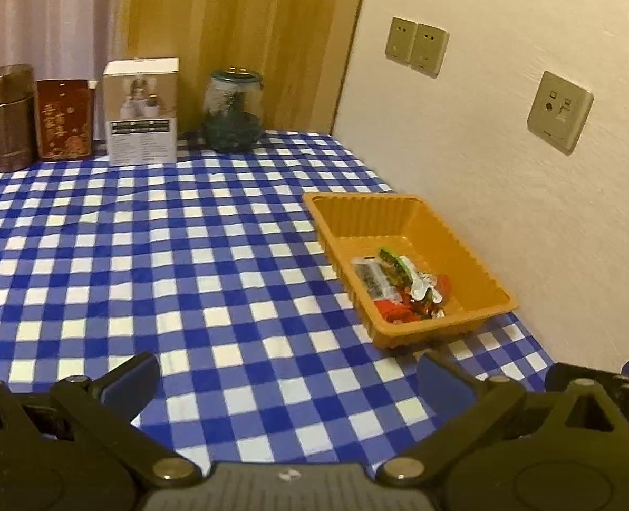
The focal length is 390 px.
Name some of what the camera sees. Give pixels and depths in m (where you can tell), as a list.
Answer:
- brown tin (9,116): 0.518 m
- wall (562,190): 0.446 m
- red box (64,118): 0.587 m
- glass jar (233,108)
- white carton (140,111): 0.614 m
- orange plastic tray (478,263): 0.506 m

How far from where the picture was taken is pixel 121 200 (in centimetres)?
57.4

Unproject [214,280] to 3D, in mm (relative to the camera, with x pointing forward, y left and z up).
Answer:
(473, 123, -31)

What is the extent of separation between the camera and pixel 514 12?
44.8cm

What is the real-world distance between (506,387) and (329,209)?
0.497 m

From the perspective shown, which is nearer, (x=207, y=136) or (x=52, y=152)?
(x=52, y=152)

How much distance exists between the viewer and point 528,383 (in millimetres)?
426

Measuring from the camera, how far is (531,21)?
42.8cm

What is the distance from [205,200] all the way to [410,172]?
384mm

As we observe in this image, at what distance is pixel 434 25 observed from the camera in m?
0.604

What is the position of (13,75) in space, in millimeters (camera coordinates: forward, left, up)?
(492, 526, 325)

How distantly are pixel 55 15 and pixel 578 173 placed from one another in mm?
1720

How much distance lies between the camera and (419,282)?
0.476m

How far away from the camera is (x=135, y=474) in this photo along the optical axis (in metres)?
0.056

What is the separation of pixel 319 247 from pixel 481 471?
1.700 ft

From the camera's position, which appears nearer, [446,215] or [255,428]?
[255,428]

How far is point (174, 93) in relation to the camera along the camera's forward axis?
61.6 cm

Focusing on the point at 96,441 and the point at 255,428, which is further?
the point at 255,428
